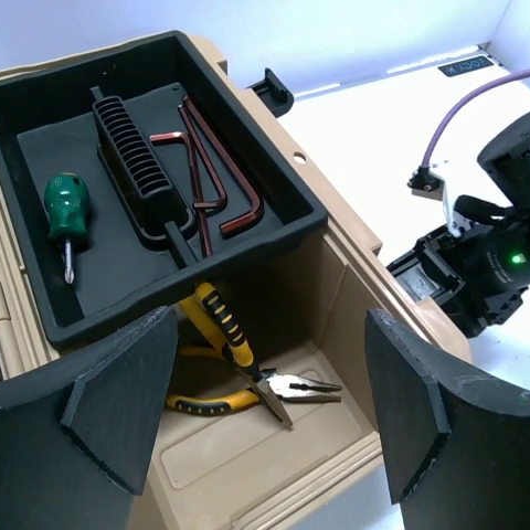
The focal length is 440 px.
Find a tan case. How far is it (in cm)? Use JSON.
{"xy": [232, 472], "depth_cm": 37.8}
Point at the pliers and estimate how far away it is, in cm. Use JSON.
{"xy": [294, 389], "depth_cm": 41.4}
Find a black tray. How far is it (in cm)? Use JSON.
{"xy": [35, 118], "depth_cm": 41.4}
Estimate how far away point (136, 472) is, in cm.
11.2
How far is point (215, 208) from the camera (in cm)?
36.9
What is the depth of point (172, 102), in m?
0.447
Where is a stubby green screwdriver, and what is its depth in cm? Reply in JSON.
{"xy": [65, 199], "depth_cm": 34.0}
